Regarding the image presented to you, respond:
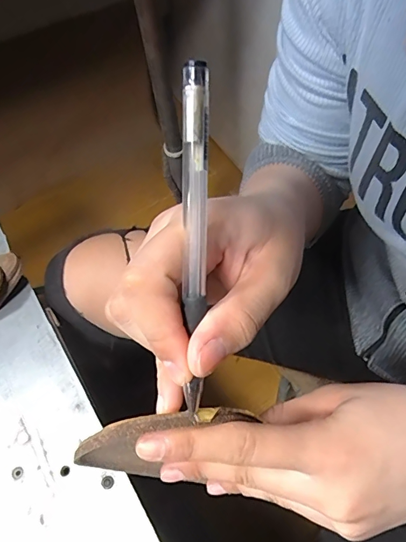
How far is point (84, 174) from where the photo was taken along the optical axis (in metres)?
1.324

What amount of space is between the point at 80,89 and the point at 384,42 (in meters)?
1.110

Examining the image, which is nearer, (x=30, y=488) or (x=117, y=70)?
(x=30, y=488)

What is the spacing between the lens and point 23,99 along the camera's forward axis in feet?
3.661

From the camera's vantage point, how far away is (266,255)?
0.186 m

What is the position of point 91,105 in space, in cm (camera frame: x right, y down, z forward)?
(-32.7, -48.4, 123.4)

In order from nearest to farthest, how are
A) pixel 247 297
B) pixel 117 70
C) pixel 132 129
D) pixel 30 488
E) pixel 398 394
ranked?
1. pixel 247 297
2. pixel 398 394
3. pixel 30 488
4. pixel 117 70
5. pixel 132 129

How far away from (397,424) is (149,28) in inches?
20.32

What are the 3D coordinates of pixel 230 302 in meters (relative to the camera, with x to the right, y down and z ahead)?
(0.011, 0.012, 0.167)

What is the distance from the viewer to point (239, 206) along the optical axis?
7.20 inches

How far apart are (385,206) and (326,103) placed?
0.312 feet

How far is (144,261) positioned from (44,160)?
4.038 ft

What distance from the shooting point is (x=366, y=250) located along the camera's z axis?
42.2cm

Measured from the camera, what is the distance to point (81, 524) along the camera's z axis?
358mm

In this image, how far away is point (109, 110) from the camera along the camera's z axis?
127.4 centimetres

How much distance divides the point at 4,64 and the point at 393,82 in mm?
1052

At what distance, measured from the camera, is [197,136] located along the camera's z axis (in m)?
0.148

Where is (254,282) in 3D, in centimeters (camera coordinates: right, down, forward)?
(2.2, 0.5, 17.8)

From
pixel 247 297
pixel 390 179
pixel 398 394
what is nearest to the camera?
pixel 247 297

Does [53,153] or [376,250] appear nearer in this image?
[376,250]

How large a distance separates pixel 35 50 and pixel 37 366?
0.891m

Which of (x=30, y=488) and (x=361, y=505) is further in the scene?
(x=30, y=488)

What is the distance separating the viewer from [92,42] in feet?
3.534
